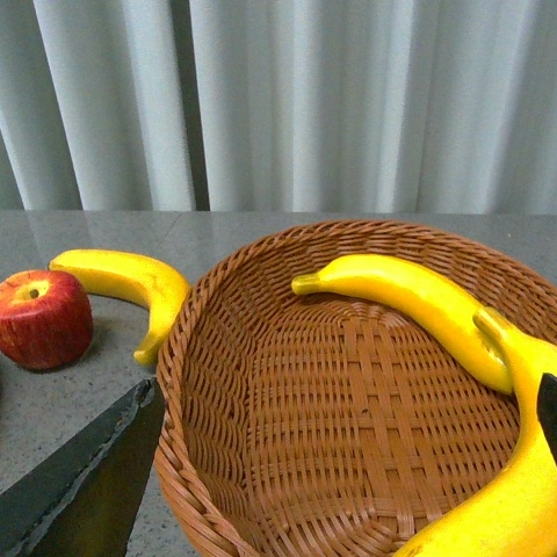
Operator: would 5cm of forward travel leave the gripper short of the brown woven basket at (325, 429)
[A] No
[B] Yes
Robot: [B] Yes
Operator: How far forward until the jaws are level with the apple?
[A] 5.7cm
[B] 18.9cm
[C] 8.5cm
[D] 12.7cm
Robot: [B] 18.9cm
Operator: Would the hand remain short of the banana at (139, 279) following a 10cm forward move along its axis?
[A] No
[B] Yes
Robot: [B] Yes
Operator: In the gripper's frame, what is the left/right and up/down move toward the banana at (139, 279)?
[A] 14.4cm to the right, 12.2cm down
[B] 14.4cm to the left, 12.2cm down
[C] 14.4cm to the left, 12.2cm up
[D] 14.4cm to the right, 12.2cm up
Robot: [B] 14.4cm to the left, 12.2cm down
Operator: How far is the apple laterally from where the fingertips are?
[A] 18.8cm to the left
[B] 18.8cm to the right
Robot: [A] 18.8cm to the left
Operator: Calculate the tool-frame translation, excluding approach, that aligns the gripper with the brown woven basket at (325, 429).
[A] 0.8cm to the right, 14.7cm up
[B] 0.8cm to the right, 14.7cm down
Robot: [B] 0.8cm to the right, 14.7cm down
